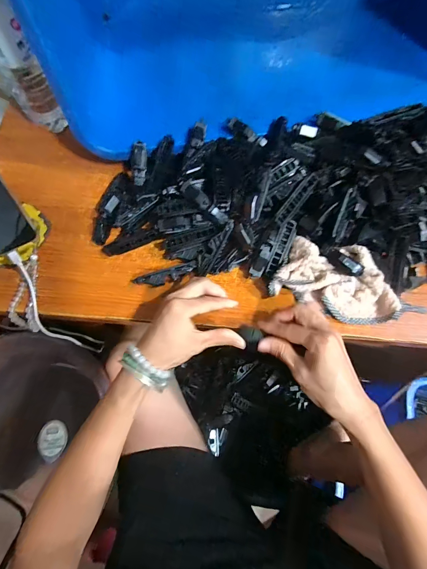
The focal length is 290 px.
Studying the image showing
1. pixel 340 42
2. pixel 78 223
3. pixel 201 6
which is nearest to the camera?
pixel 78 223

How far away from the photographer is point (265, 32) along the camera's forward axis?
0.56 meters

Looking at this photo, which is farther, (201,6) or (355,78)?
(355,78)

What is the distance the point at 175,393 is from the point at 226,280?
0.23 meters

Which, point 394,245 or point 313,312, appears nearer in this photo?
point 313,312

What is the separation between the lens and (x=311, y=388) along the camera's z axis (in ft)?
0.92

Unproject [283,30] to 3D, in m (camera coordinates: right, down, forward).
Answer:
(0.136, -0.494, 0.565)

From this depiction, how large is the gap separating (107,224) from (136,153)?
10.0cm

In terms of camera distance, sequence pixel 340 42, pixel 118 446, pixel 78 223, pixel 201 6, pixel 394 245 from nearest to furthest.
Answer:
1. pixel 118 446
2. pixel 394 245
3. pixel 78 223
4. pixel 201 6
5. pixel 340 42

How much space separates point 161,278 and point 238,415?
397 millimetres

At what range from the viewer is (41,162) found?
44.1cm

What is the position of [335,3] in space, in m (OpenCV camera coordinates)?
(0.226, -0.520, 0.537)

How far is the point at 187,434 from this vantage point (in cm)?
46.6

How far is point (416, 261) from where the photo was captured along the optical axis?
38.1cm

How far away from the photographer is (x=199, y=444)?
1.543ft

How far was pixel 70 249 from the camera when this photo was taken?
1.275 ft

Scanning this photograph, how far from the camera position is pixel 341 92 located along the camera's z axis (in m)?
0.59

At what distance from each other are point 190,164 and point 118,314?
0.692ft

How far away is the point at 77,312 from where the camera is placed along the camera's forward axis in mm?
367

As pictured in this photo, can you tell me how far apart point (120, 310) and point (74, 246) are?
0.11 metres

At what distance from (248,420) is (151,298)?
0.39 metres

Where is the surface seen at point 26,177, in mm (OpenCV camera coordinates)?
(-276, -158, 427)

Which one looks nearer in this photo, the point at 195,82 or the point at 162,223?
the point at 162,223
